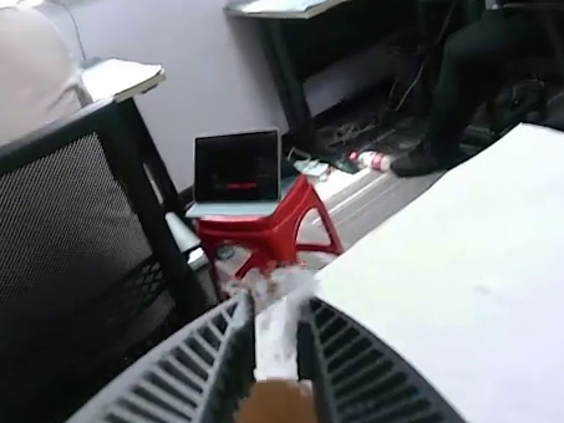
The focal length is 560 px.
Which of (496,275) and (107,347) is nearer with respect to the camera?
(496,275)

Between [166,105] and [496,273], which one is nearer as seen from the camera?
[496,273]

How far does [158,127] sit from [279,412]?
203.9 cm

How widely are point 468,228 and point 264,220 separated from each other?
773 mm

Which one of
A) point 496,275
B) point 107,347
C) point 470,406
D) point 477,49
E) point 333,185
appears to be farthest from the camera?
point 333,185

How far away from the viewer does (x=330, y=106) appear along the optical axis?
2.562 metres

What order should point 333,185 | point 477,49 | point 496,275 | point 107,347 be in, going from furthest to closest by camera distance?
point 333,185 > point 477,49 > point 107,347 > point 496,275

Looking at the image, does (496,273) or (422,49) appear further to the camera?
(422,49)

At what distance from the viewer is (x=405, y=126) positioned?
2395 millimetres

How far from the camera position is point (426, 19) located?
2092 mm

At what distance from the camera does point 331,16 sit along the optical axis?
7.520ft

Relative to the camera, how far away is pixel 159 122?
2.198m

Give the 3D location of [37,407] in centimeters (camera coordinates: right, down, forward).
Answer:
(-33.7, 27.0, 78.8)

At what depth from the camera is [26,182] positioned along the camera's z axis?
2.027 feet

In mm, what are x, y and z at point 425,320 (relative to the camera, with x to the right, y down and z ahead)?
(129, 98, 506)

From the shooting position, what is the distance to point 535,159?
0.665m

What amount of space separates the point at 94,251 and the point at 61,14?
4.913 feet

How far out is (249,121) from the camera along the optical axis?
241.4 cm

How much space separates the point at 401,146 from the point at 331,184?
336mm

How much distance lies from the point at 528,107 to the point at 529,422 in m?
1.818

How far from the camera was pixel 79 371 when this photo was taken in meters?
0.804

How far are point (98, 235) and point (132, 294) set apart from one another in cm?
12.4

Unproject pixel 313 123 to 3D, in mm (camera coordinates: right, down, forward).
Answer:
(134, -377, 2404)
